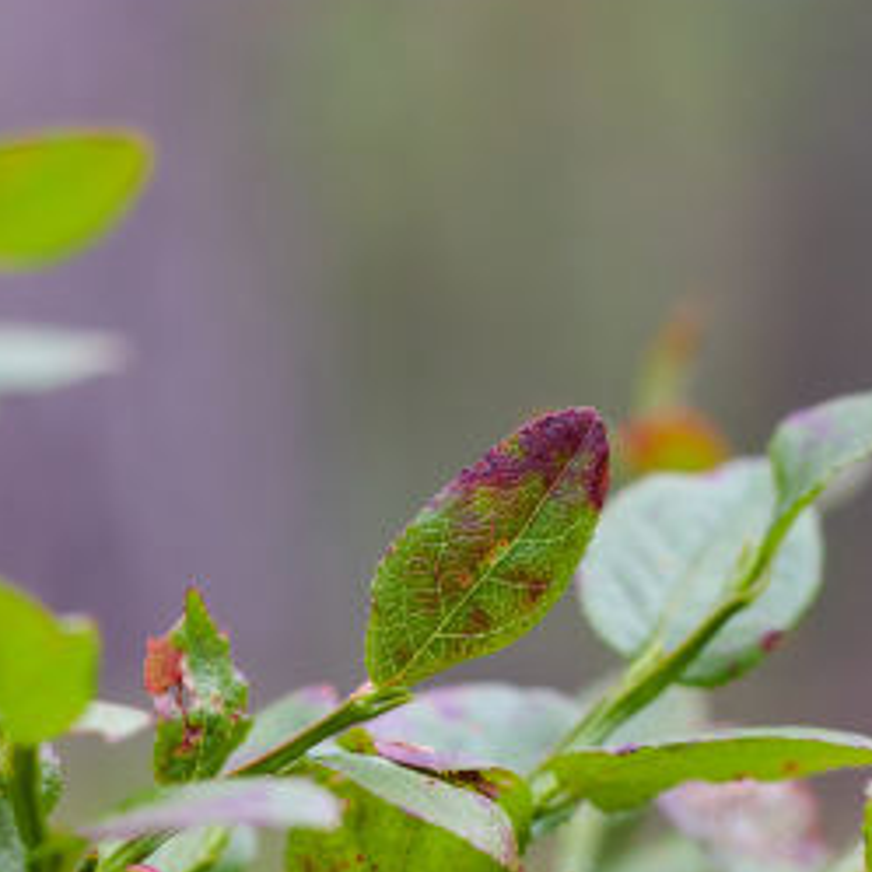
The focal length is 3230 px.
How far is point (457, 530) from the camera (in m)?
0.138
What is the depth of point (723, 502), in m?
0.173
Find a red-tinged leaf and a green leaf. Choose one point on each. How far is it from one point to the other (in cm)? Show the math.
Red-tinged leaf: pixel (488, 551), depth ≈ 13.8 cm
Green leaf: pixel (712, 761), depth ≈ 14.2 cm
Difference in the image plane ≈ 1.4 cm
Depth difference = 14.2 - 13.8 = 0.4 cm
Total distance = √(difference in the image plane² + depth difference²) = √(1.4² + 0.4²) = 1.5 cm
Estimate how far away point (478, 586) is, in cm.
13.8
